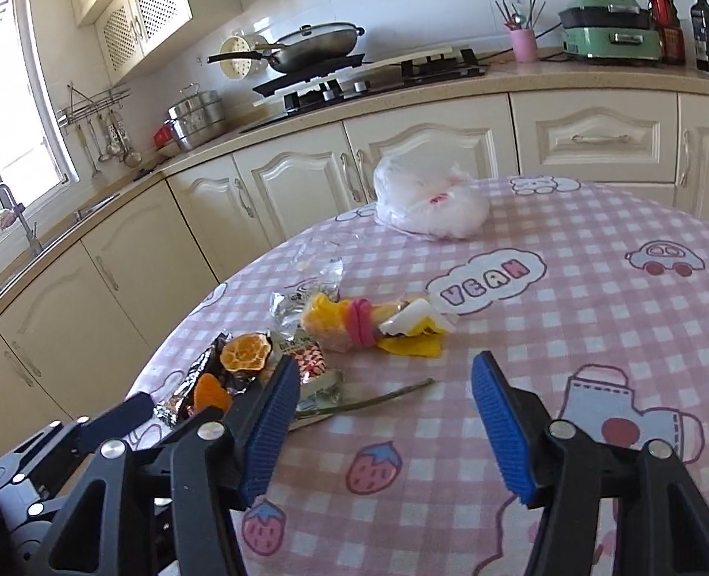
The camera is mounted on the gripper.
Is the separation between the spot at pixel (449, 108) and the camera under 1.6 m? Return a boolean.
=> True
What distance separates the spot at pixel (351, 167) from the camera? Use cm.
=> Approx. 88.4 cm
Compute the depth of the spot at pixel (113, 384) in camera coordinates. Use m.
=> Approx. 1.007 m
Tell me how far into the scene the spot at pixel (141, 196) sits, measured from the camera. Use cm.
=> Approx. 111.0 cm
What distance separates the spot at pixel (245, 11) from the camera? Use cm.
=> Approx. 117.6 cm
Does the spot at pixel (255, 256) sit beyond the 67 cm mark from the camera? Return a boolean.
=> True
